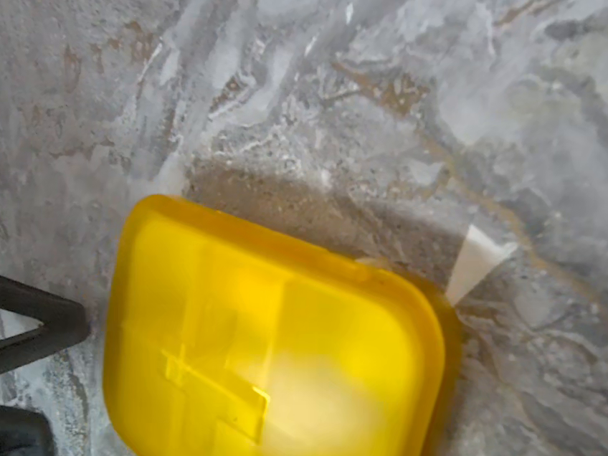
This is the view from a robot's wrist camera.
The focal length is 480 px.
Work out how far point (118, 429) is from the camera's viewpoint.
Options: 14cm | 2cm | 7cm | 3cm
14cm

What's the depth to point (578, 432)?
Options: 8cm | 86cm | 40cm | 18cm
8cm

How far is point (118, 429) from point (531, 267)?
Options: 38cm | 12cm | 7cm | 21cm
12cm

